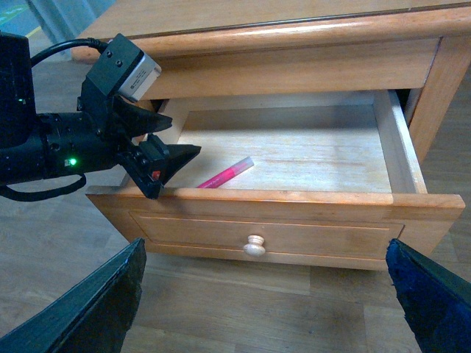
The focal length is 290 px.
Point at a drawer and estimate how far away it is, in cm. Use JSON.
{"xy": [344, 143], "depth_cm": 44.3}
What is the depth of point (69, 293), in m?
0.073
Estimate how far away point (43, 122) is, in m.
0.237
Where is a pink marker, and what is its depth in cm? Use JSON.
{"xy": [246, 163], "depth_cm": 44.8}
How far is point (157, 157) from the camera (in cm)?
26.7
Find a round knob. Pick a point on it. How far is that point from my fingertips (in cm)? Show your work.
Where the fingertips would meet: pixel (258, 245), depth ≈ 10.0 cm
Round knob: pixel (254, 249), depth ≈ 32.5 cm
Forward = object depth − fingertip depth = 32.5 − 10.0 = 22.5 cm
Right of the fingertips ≈ 1.3 cm
Down from the fingertips ≈ 5.5 cm
Total distance = √(forward² + right² + down²) = √(22.5² + 1.3² + 5.5²) = 23.2 cm
